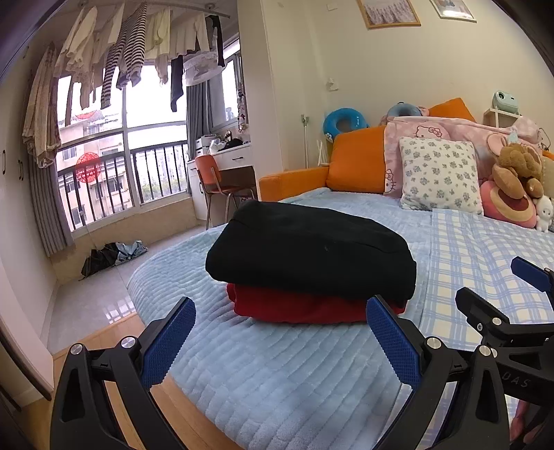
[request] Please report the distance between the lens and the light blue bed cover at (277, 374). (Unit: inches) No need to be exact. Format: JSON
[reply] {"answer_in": 9}
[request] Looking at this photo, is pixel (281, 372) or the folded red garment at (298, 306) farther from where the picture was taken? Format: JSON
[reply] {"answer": "folded red garment at (298, 306)"}
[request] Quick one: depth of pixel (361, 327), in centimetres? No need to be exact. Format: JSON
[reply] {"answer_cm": 27}
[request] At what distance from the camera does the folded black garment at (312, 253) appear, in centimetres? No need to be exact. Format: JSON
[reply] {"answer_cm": 25}
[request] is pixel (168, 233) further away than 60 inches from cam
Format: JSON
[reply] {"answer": true}
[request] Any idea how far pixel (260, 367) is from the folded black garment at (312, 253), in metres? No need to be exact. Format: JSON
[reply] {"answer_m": 0.16}
